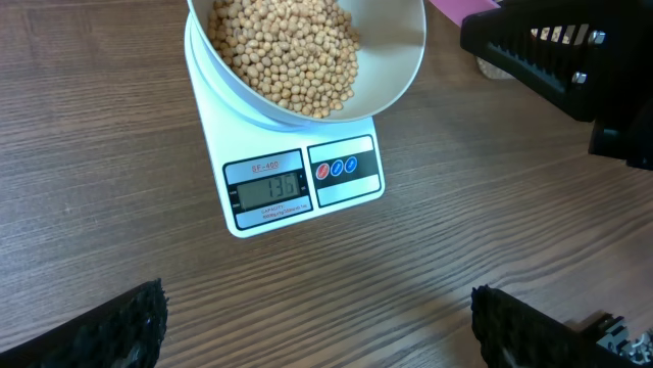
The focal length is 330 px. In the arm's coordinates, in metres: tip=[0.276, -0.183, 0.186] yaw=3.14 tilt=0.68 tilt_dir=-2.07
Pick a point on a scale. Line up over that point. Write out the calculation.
Scale: at (298, 172)
Where the gripper would land: (240, 252)
Gap right in the image ~ 0.044 m
Gap up in the image ~ 0.069 m
Image right, in the arm's axes = (cos(yaw), sin(yaw)) = (cos(3.14), sin(3.14)) = (-1.000, 0.002)
Image up, in the arm's axes = (-sin(yaw), cos(yaw)) = (-0.002, -1.000)
Move = gap right * image right + gap up * image up = 0.044 * (-1.000, 0.002) + 0.069 * (-0.002, -1.000) = (-0.044, -0.069) m
Target = tip + move = (0.276, -0.183) + (-0.044, -0.069) = (0.232, -0.252) m
Length of the move = sqrt((-0.044)**2 + (-0.069)**2) = 0.082 m
Lined up before the move (within 0.02 m)? 0.082 >= 0.02, so no
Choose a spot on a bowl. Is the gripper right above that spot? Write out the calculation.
Bowl: at (389, 20)
Where the gripper would land: (240, 252)
Gap right in the image ~ 0.102 m
Gap up in the image ~ 0.190 m
Image right, in the arm's axes = (cos(yaw), sin(yaw)) = (cos(3.14), sin(3.14)) = (-1.000, 0.002)
Image up, in the arm's axes = (-sin(yaw), cos(yaw)) = (-0.002, -1.000)
Move = gap right * image right + gap up * image up = 0.102 * (-1.000, 0.002) + 0.190 * (-0.002, -1.000) = (-0.102, -0.190) m
Target = tip + move = (0.276, -0.183) + (-0.102, -0.190) = (0.174, -0.373) m
Length of the move = sqrt((-0.102)**2 + (-0.190)**2) = 0.216 m
Lined up (within 0.02 m)? 0.216 >= 0.02, so no
